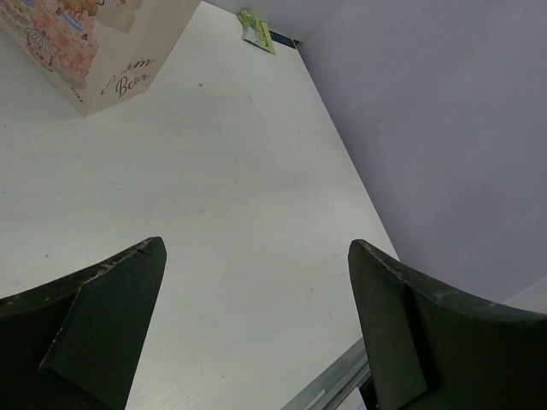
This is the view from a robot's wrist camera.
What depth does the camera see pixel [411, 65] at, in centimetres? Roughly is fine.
Roughly 75 cm.

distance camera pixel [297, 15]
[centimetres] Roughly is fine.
Roughly 81 cm.

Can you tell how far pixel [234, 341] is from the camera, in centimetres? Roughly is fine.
Roughly 40 cm.

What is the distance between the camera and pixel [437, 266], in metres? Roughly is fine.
Roughly 0.77 m.

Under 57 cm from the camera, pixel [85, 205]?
Yes.

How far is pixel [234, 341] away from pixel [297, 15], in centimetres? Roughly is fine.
Roughly 76 cm.

